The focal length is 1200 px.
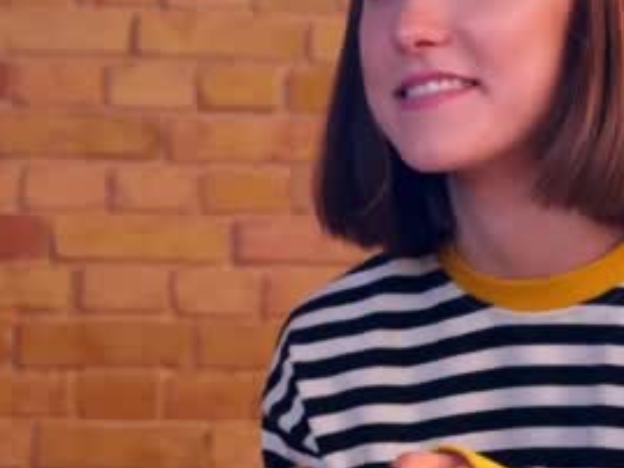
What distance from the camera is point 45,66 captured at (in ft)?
5.94

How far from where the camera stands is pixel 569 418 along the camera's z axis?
896mm

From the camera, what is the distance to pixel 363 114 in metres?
1.10

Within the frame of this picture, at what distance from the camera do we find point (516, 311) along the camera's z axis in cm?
94

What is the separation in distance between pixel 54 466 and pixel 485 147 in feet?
3.55

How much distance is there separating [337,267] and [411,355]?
82cm

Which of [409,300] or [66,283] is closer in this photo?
[409,300]

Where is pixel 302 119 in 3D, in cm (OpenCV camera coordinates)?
(-1, -18, 183)

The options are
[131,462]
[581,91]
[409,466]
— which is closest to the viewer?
[409,466]

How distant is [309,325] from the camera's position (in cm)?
106

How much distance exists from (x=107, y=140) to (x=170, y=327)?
30 cm

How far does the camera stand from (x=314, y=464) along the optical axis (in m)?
1.05

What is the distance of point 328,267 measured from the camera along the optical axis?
1809mm

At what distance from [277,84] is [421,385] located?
0.94 meters

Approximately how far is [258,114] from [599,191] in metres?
0.97

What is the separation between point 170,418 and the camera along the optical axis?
1.78m

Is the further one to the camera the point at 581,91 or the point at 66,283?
the point at 66,283

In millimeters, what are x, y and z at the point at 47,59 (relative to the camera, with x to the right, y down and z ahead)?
(-401, -266, 1812)

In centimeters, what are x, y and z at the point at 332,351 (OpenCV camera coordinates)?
(2, 10, 103)

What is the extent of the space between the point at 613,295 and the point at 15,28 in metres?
1.19

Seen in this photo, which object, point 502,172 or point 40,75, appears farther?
point 40,75

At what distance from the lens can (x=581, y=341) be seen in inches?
35.5

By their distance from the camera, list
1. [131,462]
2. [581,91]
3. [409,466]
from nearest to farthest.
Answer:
[409,466] → [581,91] → [131,462]
